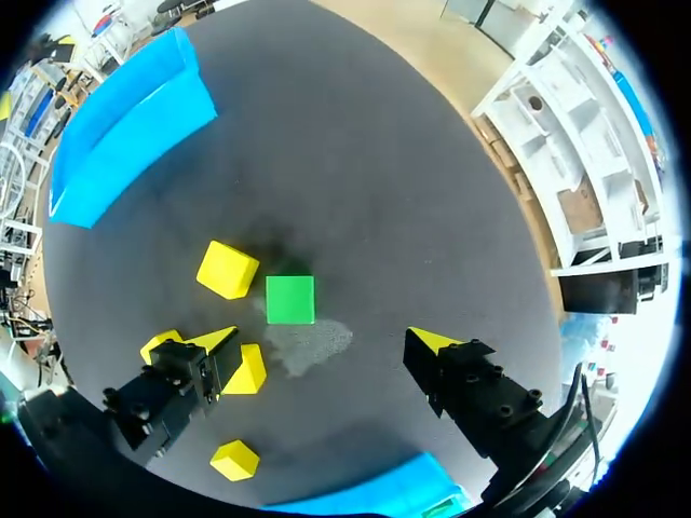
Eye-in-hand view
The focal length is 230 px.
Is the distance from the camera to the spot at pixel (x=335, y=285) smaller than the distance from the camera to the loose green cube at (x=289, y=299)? no
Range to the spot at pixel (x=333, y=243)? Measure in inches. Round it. 6 in from the camera.
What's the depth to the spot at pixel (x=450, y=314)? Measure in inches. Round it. That's 6 in.
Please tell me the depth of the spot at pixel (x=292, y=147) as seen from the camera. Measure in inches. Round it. About 7 in from the camera.
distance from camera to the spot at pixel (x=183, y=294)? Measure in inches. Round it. Estimated at 6 in.
